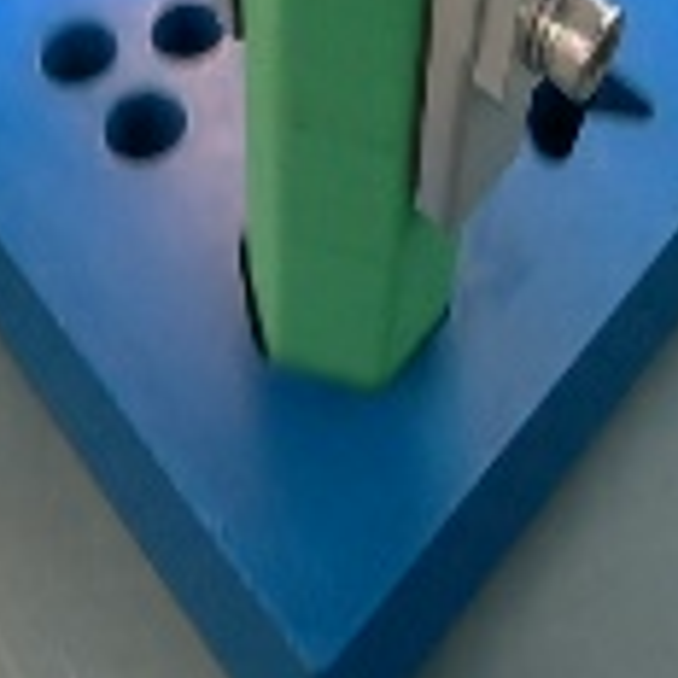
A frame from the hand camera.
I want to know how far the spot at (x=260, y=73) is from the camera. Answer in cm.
approximately 14.2 cm
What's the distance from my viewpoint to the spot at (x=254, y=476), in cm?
approximately 16.3 cm
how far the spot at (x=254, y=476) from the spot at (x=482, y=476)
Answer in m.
approximately 0.041 m
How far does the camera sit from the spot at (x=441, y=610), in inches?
approximately 7.4 in
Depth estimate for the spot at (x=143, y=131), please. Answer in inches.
approximately 8.4 in
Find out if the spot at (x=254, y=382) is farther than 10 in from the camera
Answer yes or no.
no
